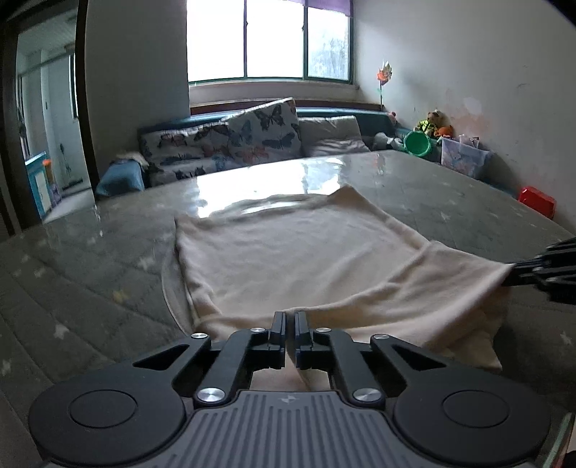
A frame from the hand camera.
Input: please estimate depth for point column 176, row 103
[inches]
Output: 62.3 in
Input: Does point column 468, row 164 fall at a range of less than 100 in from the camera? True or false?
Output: True
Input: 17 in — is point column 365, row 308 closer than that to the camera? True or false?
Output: True
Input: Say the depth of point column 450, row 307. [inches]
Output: 7.2 in
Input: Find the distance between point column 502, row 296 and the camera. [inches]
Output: 7.4 in
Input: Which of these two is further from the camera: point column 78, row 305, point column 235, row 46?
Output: Point column 235, row 46
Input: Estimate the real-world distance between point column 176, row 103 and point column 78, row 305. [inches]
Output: 73.8 in
